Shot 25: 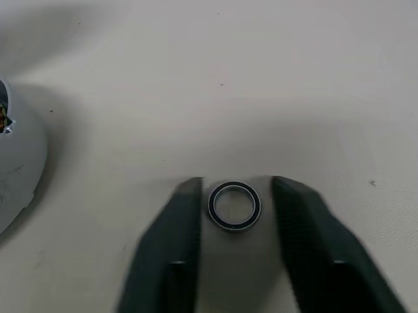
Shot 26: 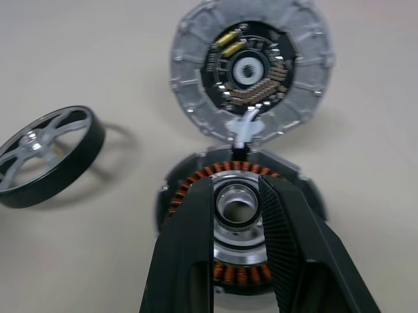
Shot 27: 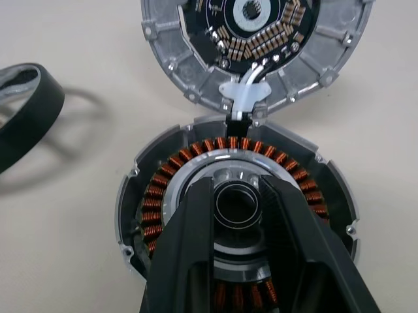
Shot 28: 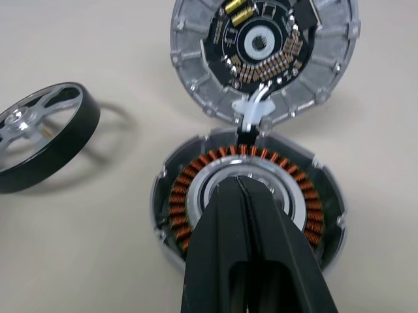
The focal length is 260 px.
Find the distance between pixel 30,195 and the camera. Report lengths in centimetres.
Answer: Approximately 15.4 centimetres.
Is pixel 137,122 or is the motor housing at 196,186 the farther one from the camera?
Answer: Pixel 137,122.
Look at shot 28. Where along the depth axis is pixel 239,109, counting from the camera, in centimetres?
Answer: Approximately 14.5 centimetres.
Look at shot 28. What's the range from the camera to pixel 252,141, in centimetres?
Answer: Approximately 15.2 centimetres.
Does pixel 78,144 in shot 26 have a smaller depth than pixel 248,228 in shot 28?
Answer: No.
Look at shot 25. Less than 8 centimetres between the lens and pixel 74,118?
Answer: No.
